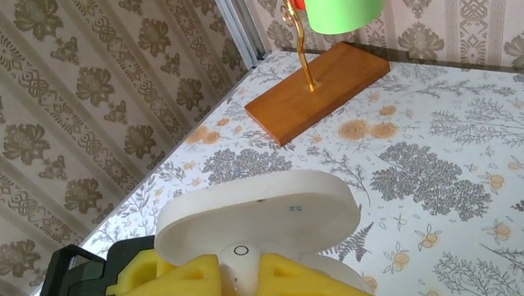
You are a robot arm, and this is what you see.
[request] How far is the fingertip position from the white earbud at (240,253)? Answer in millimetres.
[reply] About 5mm.
